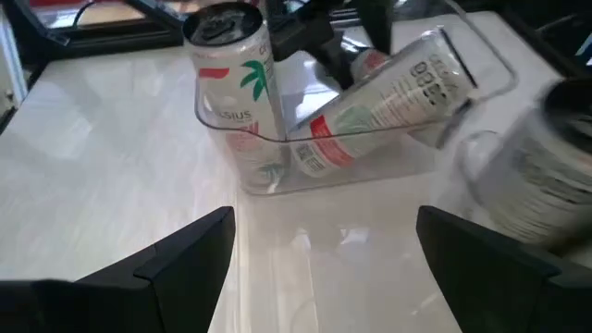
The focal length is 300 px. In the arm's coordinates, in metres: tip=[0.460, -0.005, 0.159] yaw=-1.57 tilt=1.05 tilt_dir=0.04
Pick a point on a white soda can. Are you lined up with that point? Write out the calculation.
White soda can: pixel (225, 29)
Spot straight below the gripper: (326, 321)
Gap right in the picture ≈ -0.061 m
Gap up in the picture ≈ 0.145 m
Picture right, in the arm's axes = (cos(yaw), sin(yaw)) = (cos(-1.57), sin(-1.57)) = (0.001, -1.000)
Picture up, in the arm's axes = (-sin(yaw), cos(yaw)) = (1.000, 0.001)
Move = gap right * picture right + gap up * picture up = -0.061 * (0.001, -1.000) + 0.145 * (1.000, 0.001) = (0.145, 0.061) m
New position = tip + move = (0.460, -0.005) + (0.145, 0.061) = (0.605, 0.056) m
Length of the move = sqrt(0.145^2 + 0.061^2) = 0.157 m
Lined up (within 0.02 m)? 0.157 >= 0.02, so no
